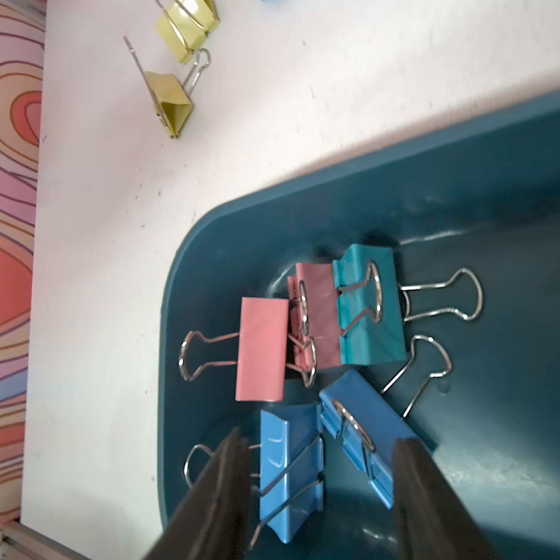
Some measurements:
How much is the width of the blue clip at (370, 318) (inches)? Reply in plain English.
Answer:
The width across the blue clip at (370, 318) works out to 1 inch.
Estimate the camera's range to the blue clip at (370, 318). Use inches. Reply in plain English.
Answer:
The distance between the lens and the blue clip at (370, 318) is 6 inches.
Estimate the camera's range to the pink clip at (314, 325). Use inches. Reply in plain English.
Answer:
Seen from the camera, the pink clip at (314, 325) lies at a depth of 7 inches.
